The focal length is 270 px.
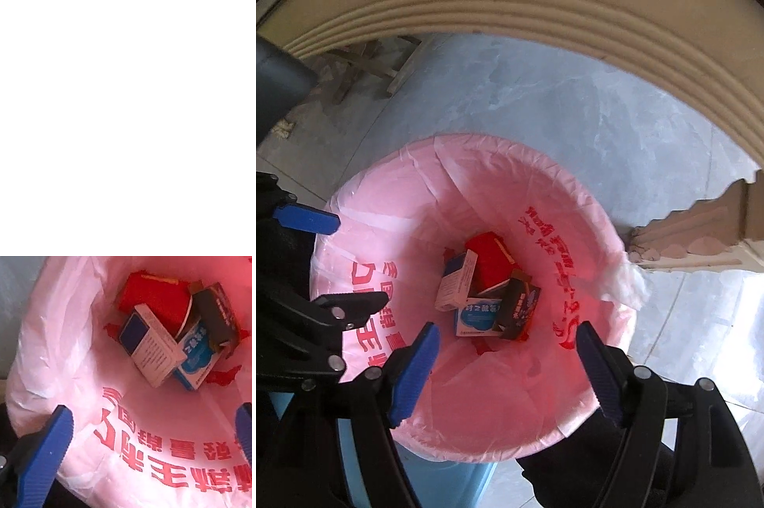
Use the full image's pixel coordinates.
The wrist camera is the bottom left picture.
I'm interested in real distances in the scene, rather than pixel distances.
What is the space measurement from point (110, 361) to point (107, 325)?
78mm

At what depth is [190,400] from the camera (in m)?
0.316

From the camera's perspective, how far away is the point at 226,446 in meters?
0.245

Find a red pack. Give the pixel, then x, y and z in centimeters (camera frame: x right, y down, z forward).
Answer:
(157, 298), at (3.8, -10.3, 31.9)

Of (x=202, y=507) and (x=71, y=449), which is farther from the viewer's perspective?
(x=202, y=507)

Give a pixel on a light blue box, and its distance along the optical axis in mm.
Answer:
[196, 361], 336 mm

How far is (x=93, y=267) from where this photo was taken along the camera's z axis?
0.470 ft

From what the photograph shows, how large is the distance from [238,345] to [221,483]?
210mm

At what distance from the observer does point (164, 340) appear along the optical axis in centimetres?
30.3

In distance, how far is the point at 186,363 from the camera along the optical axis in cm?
33.0

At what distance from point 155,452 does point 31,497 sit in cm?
16.8

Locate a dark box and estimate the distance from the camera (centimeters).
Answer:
[215, 315], 32.1 centimeters

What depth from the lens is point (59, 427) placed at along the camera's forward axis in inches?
4.38

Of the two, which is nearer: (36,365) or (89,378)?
(36,365)

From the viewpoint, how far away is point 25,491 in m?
0.074

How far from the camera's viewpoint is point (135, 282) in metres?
0.323

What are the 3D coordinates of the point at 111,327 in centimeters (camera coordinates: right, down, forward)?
(-2.0, -7.1, 34.9)

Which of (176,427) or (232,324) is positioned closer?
(176,427)

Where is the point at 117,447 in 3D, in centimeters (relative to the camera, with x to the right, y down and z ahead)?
(-0.7, 4.8, 19.3)

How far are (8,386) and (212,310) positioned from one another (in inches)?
10.78
